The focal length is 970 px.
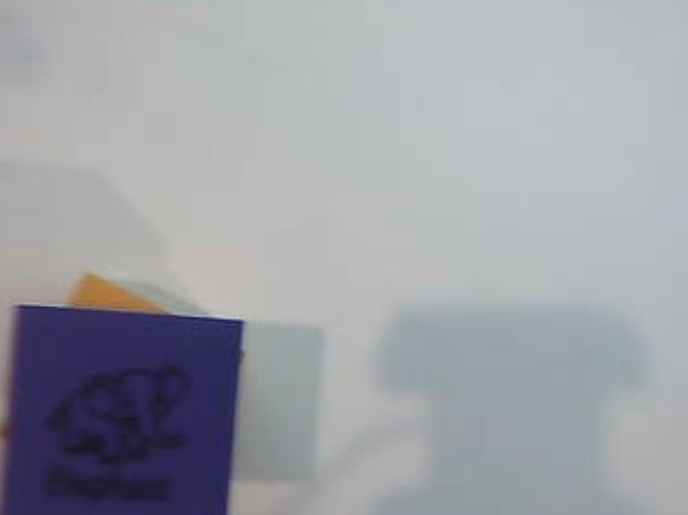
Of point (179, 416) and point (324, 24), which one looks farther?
point (324, 24)

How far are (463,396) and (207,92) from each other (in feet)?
0.443

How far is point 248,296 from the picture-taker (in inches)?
12.78

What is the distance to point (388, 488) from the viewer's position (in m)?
0.329

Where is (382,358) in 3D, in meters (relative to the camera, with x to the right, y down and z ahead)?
(0.013, 0.035, 0.330)

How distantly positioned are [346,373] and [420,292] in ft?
0.124

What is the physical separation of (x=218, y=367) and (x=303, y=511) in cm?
11.8

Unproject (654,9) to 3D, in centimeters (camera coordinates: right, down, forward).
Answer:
(11.3, -9.0, 34.9)

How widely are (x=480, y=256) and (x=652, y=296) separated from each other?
66 mm

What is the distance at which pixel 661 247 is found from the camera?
347 mm

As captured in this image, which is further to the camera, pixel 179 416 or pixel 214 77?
pixel 214 77

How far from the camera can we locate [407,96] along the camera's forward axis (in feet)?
1.097

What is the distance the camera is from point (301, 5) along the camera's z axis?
0.330m

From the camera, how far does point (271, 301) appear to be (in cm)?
32.6

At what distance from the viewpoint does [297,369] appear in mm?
326

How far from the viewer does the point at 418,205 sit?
13.15 inches

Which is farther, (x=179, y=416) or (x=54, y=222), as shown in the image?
(x=54, y=222)

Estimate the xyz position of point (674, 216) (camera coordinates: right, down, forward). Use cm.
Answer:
(12.0, -1.5, 34.8)

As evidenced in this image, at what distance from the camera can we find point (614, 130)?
345 mm

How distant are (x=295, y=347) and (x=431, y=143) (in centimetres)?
8.5
